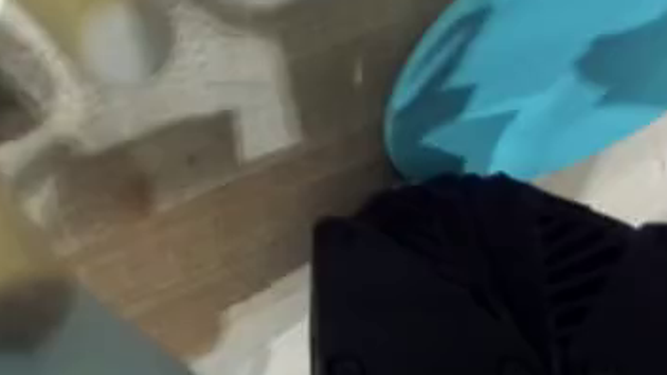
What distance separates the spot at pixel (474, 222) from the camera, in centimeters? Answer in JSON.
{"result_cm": 16.7}
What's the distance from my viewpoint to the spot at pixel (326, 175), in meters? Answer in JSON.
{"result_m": 0.179}
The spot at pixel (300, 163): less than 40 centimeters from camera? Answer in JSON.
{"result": true}
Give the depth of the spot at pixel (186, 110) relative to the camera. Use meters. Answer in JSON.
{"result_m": 0.142}
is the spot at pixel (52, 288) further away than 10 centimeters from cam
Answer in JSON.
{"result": false}
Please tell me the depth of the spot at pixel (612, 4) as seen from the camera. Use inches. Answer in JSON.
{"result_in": 6.9}
